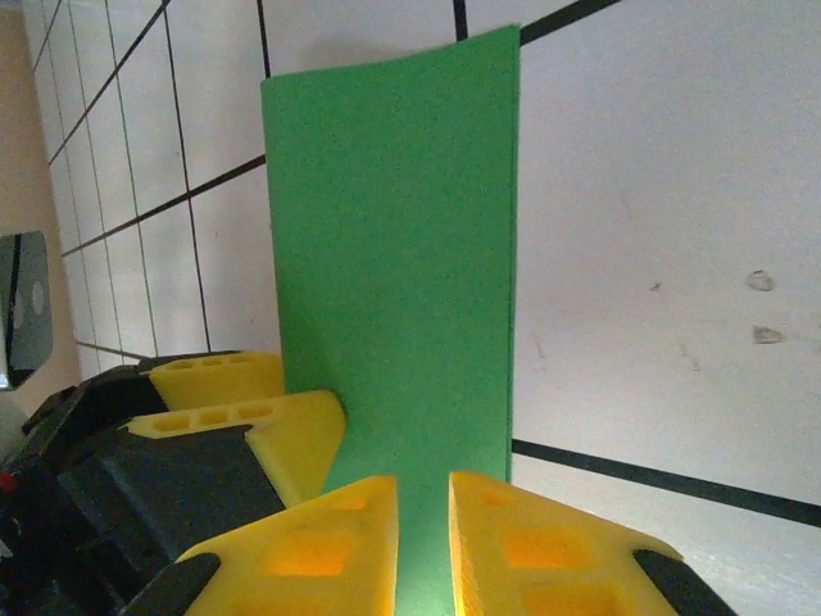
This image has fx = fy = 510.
Find: distance between gripper tips and the green paper at <391, 154>. Answer in inches. Answer in a sentence. Answer: From the fingertips, the distance to the green paper at <391, 154> comes to 3.8 inches.
